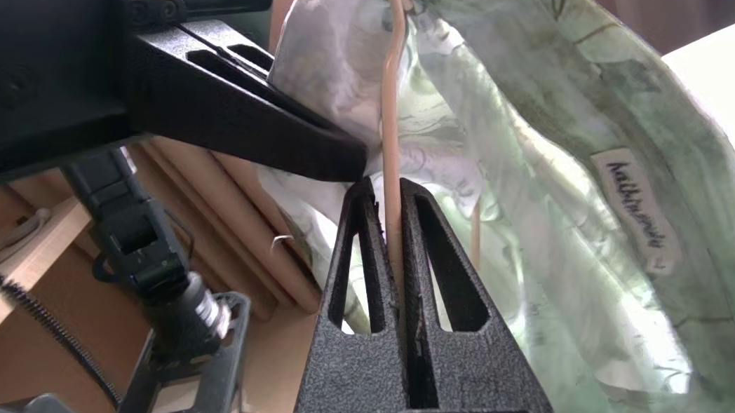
Okay, the spot at pixel (726, 4) versus the spot at pixel (95, 314): which one's closer to the camera? -> spot at pixel (726, 4)
Okay, the spot at pixel (32, 411) versus the spot at pixel (178, 187): which one's closer to the camera? -> spot at pixel (32, 411)
Okay, the spot at pixel (109, 322) versus the spot at pixel (2, 62): which one's closer to the camera? -> spot at pixel (2, 62)
How far off is the spot at pixel (264, 234) from whoever took this picture? In meters, please. Number only. -> 1.30
